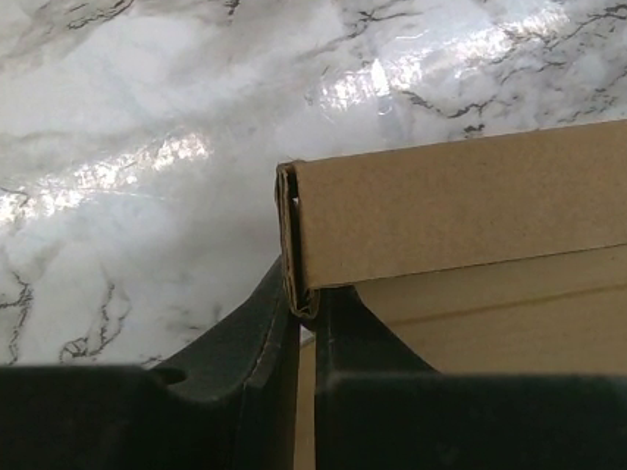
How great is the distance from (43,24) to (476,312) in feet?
0.514

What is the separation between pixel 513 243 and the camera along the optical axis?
0.315ft

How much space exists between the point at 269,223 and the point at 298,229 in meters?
0.077

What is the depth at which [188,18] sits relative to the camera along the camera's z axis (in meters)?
0.170

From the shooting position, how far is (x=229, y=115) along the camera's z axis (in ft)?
0.572

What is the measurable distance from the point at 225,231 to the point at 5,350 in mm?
72

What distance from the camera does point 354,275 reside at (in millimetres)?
96

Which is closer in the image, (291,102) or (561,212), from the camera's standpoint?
(561,212)

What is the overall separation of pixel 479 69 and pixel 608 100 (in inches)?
1.86

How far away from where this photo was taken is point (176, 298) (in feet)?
0.583

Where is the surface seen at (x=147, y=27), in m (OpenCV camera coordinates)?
(-0.049, -0.062, 0.169)

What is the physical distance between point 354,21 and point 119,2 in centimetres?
7.1

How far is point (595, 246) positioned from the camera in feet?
0.312

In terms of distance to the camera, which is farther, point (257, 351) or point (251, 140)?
point (251, 140)

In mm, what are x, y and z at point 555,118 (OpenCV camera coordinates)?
(81, -39, 186)

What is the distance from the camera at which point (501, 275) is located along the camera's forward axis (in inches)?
7.19

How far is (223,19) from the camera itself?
17.1 cm

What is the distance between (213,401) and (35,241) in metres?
0.148

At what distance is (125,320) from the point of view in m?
0.176

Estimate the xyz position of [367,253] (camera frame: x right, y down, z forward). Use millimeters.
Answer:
(9, 3, 97)

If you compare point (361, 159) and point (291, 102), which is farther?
point (291, 102)
